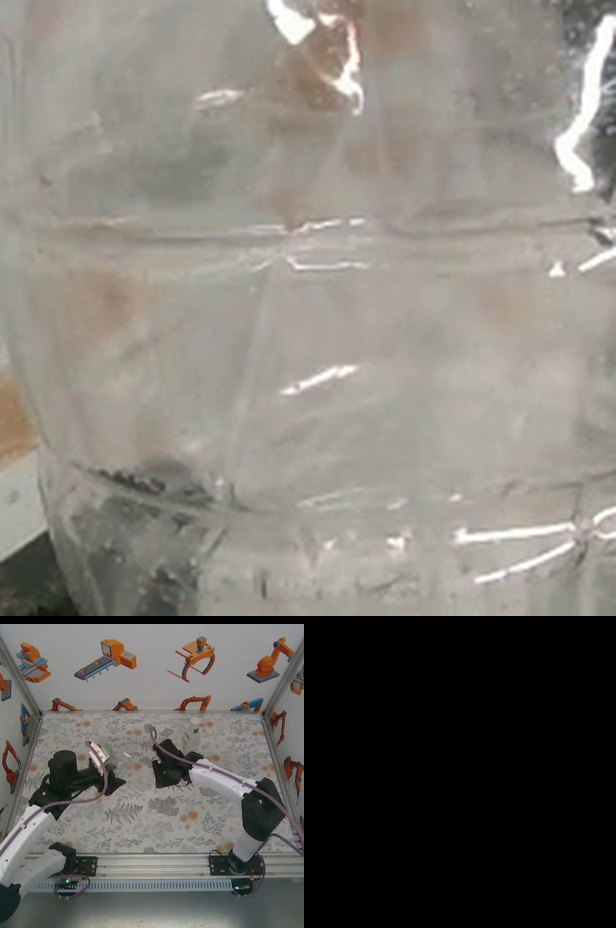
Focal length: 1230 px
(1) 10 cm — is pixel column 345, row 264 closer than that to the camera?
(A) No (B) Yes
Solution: B
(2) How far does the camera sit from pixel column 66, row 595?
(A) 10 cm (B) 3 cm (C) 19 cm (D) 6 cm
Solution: A
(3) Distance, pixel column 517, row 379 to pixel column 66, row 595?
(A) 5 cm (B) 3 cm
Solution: A
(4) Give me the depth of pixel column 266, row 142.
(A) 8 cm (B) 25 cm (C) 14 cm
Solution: A
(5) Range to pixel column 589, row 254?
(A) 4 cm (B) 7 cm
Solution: B
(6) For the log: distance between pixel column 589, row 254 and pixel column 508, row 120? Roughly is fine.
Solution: 1 cm
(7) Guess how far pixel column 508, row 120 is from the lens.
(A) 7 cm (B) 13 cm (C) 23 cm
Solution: A
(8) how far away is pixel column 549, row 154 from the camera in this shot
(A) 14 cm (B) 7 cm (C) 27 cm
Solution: B
